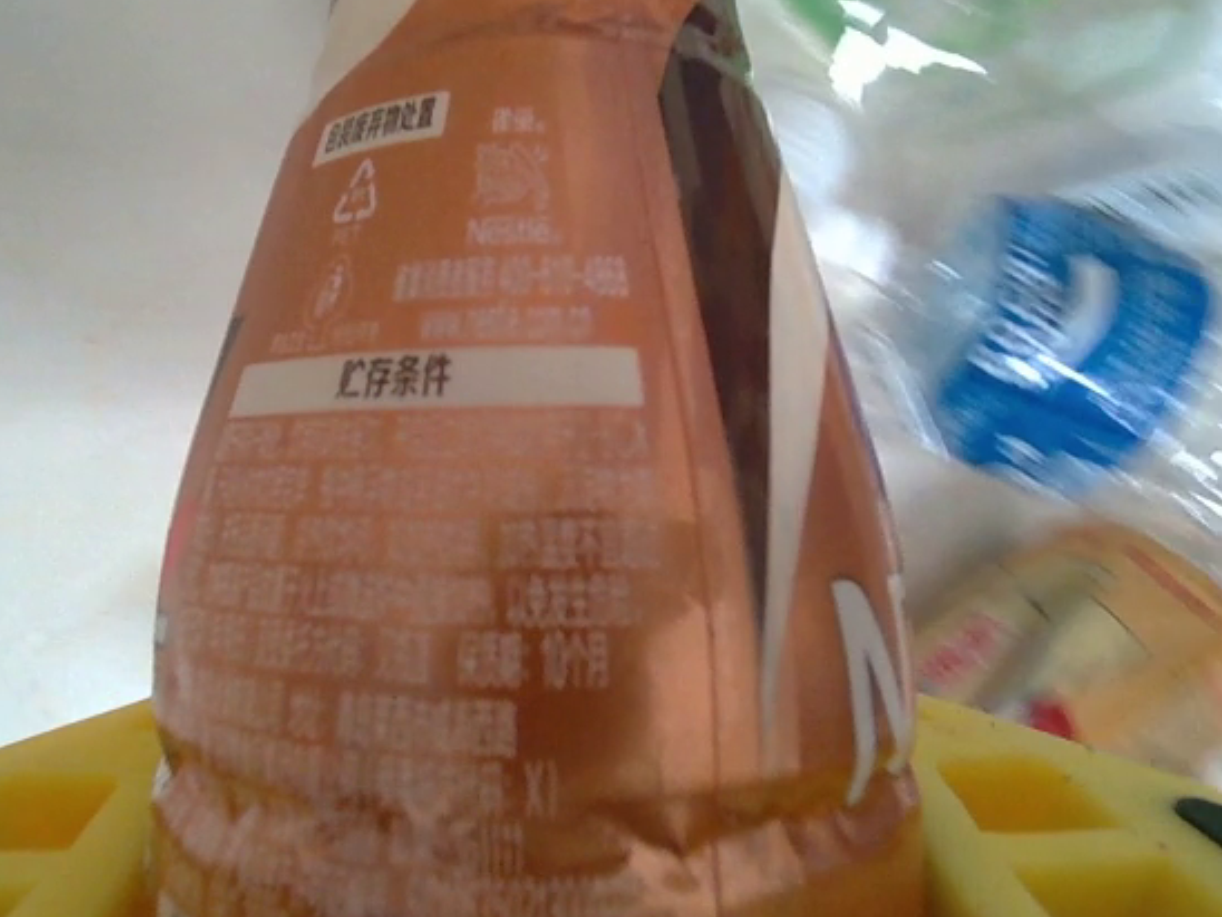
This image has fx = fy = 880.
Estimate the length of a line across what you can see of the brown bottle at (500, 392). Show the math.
Actual span ~ 5.0 cm
Edge pixels: (210, 392), (848, 392)
Span in the image = 848 - 210 = 638 px
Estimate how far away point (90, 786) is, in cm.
7.4
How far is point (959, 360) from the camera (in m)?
0.202
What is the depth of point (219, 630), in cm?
6.1
